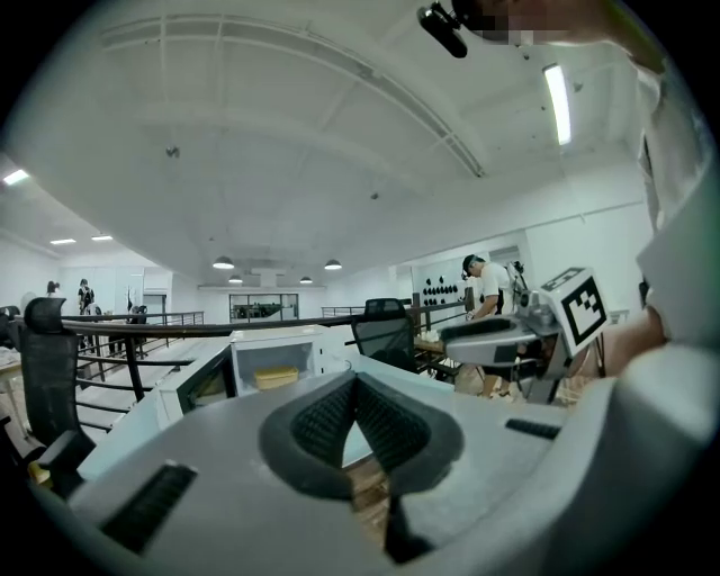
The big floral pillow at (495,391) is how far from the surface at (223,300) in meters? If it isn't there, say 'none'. none
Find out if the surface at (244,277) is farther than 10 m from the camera no
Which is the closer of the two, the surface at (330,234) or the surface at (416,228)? the surface at (416,228)
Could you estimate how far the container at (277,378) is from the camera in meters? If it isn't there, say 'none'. 0.58 m
